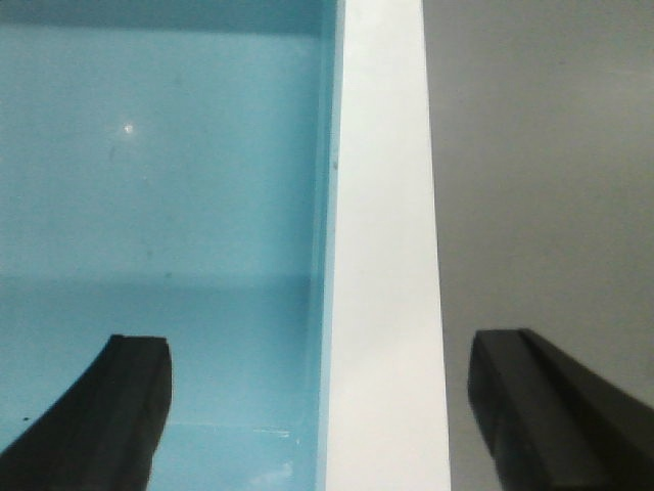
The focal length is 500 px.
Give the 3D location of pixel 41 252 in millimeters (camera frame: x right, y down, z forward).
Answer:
(-168, 16, 300)

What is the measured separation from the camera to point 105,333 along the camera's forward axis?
297mm

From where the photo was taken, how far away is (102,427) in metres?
0.082

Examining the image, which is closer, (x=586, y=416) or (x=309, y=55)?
(x=586, y=416)

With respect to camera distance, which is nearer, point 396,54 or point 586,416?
point 586,416

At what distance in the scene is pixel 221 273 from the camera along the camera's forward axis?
30.4 cm

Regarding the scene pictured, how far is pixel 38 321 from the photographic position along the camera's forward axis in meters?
0.295

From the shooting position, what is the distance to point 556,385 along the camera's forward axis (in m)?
0.090

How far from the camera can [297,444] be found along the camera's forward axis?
0.292 metres

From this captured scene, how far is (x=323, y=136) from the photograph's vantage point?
31.5 centimetres

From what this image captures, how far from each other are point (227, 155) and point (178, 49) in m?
0.073

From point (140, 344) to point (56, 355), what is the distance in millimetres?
229

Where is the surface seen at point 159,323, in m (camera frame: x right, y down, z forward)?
(-0.098, 0.058, 0.298)

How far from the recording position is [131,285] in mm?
301

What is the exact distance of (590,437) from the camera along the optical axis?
0.078m

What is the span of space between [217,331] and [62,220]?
0.114 meters

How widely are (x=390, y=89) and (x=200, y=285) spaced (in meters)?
0.169

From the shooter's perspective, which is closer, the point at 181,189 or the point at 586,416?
the point at 586,416

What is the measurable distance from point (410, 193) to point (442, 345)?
0.313 feet

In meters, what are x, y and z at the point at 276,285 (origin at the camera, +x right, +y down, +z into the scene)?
(-0.030, 0.036, 0.304)

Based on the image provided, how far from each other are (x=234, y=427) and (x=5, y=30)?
0.904 ft
